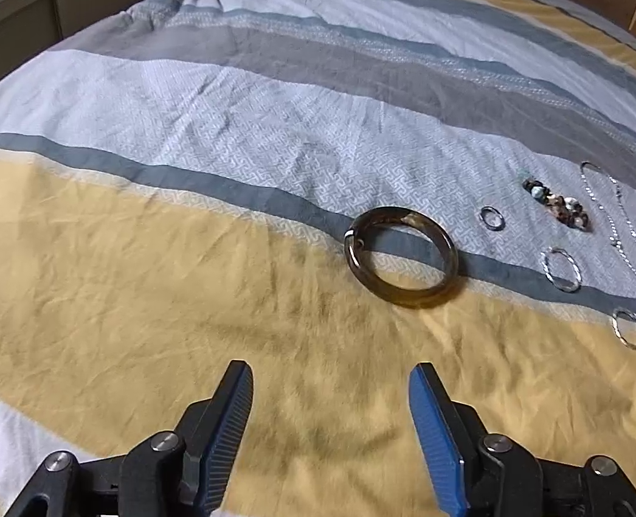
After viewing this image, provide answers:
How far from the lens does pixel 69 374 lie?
0.163 m

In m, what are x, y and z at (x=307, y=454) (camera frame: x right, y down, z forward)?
(-0.005, 0.095, 0.164)

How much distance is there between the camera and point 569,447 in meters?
0.164

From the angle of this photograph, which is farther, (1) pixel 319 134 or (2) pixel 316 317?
(1) pixel 319 134

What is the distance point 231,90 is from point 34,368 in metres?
0.302

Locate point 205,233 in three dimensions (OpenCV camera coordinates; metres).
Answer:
(-0.070, -0.015, 0.225)

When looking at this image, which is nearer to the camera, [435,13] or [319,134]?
[319,134]

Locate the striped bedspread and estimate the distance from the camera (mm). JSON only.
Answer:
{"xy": [201, 115], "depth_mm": 307}

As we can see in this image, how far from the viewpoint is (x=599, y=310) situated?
0.756 feet

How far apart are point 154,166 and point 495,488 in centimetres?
28.0

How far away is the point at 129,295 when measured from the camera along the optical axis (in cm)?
19.5

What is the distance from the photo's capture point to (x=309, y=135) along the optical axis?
12.20 inches

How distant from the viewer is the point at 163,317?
0.191 m

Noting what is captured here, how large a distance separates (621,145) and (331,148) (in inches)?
18.94

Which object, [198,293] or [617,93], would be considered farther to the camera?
[617,93]

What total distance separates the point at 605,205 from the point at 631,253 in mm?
65

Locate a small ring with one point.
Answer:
(493, 217)

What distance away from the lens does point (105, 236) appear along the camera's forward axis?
0.215 meters

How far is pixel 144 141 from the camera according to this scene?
276 millimetres
